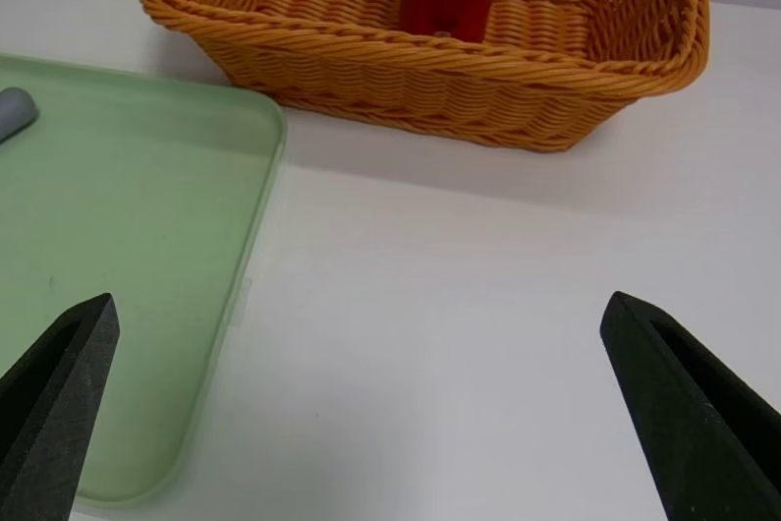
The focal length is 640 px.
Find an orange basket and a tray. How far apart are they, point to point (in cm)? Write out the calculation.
Orange basket: at (435, 83), depth ≈ 34.5 cm
Tray: at (61, 277), depth ≈ 36.0 cm
Offset in the image plane ≈ 23.3 cm
Depth offset = 36.0 − 34.5 = 1.5 cm
Distance = √(offset in the image plane² + depth offset²) = √(23.3² + 1.5²) = 23.3 cm
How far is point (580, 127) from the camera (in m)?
0.36
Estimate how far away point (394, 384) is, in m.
0.33
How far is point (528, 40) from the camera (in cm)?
42.2
